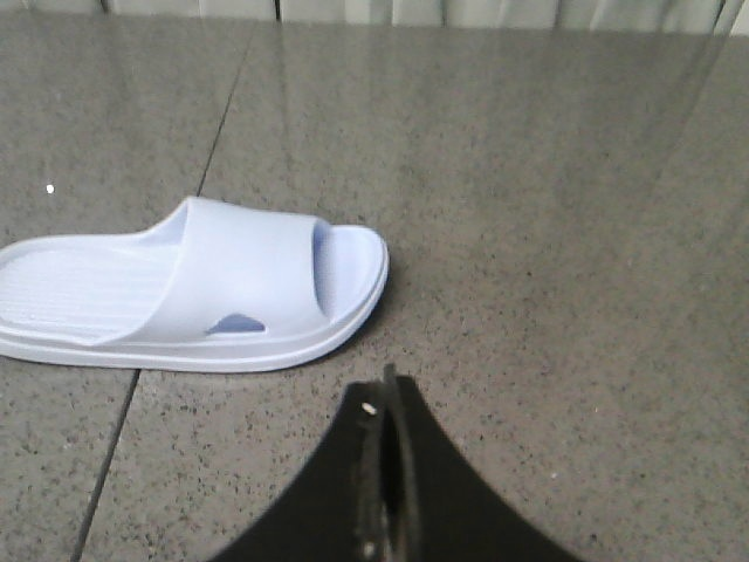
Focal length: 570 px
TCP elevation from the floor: 17.0 centimetres
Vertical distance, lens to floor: 27.5 centimetres
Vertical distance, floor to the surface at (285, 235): 4.8 centimetres
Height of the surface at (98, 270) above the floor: 2.4 centimetres
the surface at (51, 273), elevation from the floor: 2.5 centimetres
